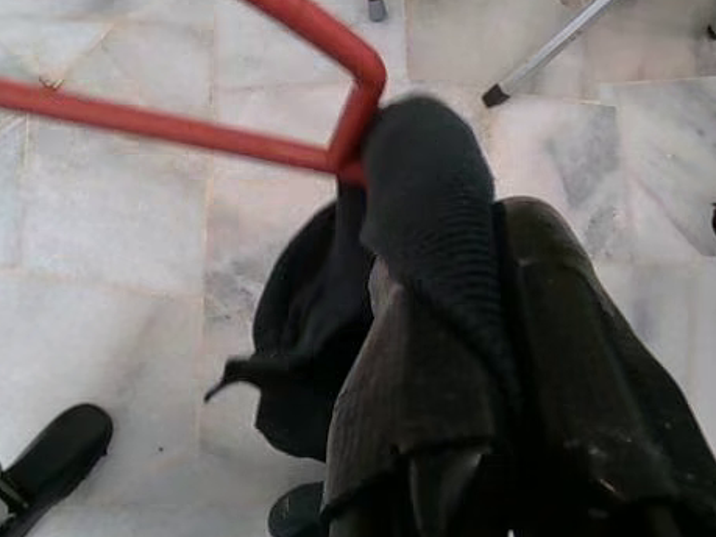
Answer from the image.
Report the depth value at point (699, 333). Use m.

Approximately 0.824m

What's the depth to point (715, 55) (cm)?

Approximately 97.4cm

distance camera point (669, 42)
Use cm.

Approximately 97.1cm

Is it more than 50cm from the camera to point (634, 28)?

Yep

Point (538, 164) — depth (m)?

Approximately 0.872m

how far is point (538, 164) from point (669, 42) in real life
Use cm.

Approximately 33.7cm

